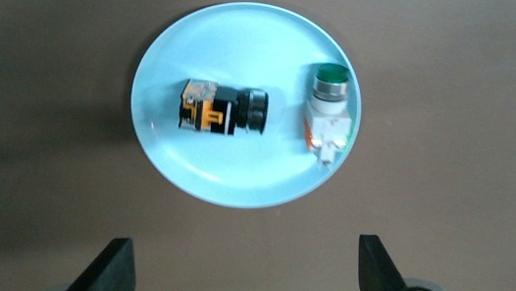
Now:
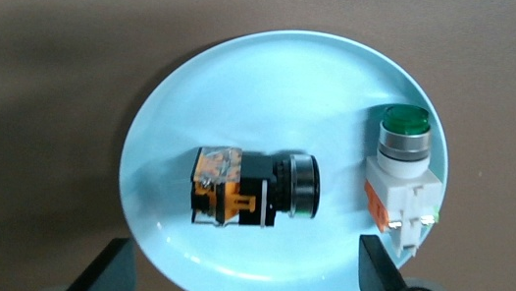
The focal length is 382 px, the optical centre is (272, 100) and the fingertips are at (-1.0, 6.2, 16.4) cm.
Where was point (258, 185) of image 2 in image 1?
[225, 104]
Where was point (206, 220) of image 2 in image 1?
[188, 126]
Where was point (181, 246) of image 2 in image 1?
[171, 149]
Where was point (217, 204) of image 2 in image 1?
[196, 116]
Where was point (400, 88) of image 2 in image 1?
[331, 52]
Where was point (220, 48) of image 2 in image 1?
[207, 10]
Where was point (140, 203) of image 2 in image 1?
[144, 114]
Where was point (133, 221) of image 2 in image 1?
[138, 126]
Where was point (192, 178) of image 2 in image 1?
[181, 96]
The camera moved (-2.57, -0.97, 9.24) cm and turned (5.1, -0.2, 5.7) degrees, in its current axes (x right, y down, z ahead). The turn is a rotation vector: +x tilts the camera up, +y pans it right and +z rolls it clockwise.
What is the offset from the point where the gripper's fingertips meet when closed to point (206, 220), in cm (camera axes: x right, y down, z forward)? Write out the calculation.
In image 1: (188, 126)
Lens distortion: small
Corrected for the turn = (188, 126) rotated by (-5.1, 0.2, -5.7) degrees = (193, 169)
Disparity in y = 169 - 220 = -51 px
Pixels from centre = 169 - 100 = 69 px
Depth = (focal length · move down - pixels from centre · move ahead) / disparity = (382 · (-0.97) - 69 · 9.24) / (-51) = (-370.54 - 637.56) / (-51) = -1008.1 / (-51) = 19.8 cm
Right of the camera = (x - centre x) · depth / focal length = (206 - 272) · 19.8 / 382 = -3.4 cm
Down from the camera = (y - centre y) · depth / focal length = (220 - 100) · 19.8 / 382 = 6.2 cm
From the fingertips = (right, down, depth) - fingertips = (-3.4, 6.2, 19.8) - (-1.0, 6.2, 16.4) = (-2.4, 0.0, 3.4) cm
Would the fingertips close on that exact spot? no
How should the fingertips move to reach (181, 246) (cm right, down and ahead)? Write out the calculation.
In image 1: (171, 149)
Lens distortion: small
Corrected for the turn = (171, 149) rotated by (-5.1, 0.2, -5.7) degrees = (178, 194)
Disparity in y = 194 - 246 = -52 px
Pixels from centre = 194 - 100 = 94 px
Depth = (focal length · move down - pixels from centre · move ahead) / disparity = (382 · (-0.97) - 94 · 9.24) / (-52) = (-370.54 - 868.56) / (-52) = -1239.1 / (-52) = 23.8 cm
Right of the camera = (x - centre x) · depth / focal length = (181 - 272) · 23.8 / 382 = -5.7 cm
Down from the camera = (y - centre y) · depth / focal length = (246 - 100) · 23.8 / 382 = 9.1 cm
From the fingertips = (right, down, depth) - fingertips = (-5.7, 9.1, 23.8) - (-1.0, 6.2, 16.4) = (-4.7, 2.9, 7.4) cm
Would the fingertips close on that exact spot? no
